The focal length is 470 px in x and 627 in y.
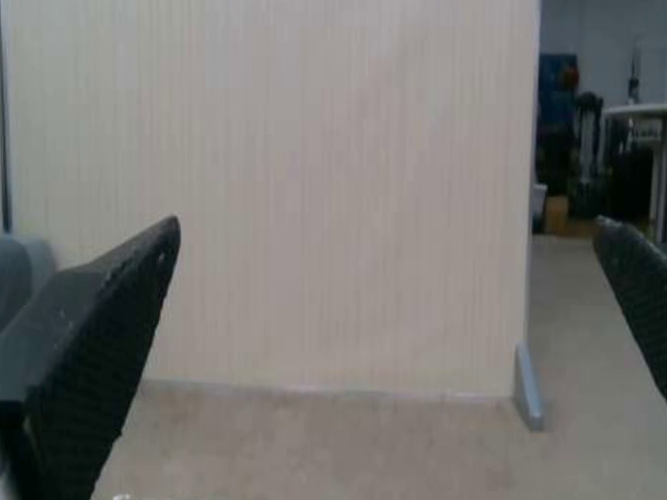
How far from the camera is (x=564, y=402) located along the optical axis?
121.2 cm

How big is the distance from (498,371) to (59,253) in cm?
115.9

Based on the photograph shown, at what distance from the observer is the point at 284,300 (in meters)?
1.225

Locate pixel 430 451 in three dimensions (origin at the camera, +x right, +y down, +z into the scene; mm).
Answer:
(208, 321, 1014)

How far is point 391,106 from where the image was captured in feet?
3.723

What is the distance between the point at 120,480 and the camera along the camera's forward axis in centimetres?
89.6

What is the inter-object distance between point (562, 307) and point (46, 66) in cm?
193.2

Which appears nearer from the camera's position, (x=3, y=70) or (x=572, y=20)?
(x=3, y=70)

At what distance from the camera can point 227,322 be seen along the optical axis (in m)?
1.241

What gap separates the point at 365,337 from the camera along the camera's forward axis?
1229 mm

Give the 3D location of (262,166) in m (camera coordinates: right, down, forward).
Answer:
(-0.177, -0.157, 1.175)

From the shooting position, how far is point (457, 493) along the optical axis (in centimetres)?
88.2

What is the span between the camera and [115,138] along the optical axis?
1183 millimetres

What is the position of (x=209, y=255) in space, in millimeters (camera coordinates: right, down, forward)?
(-315, 10, 1216)

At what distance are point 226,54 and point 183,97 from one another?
0.436ft

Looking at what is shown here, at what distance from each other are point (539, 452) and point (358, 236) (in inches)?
21.48

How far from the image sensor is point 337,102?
1141mm

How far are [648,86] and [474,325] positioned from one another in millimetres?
5862

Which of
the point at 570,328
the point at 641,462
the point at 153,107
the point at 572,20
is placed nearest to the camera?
the point at 641,462

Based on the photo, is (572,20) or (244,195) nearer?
(244,195)

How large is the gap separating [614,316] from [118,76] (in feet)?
6.234

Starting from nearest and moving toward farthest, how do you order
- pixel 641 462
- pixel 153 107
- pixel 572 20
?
pixel 641 462 < pixel 153 107 < pixel 572 20
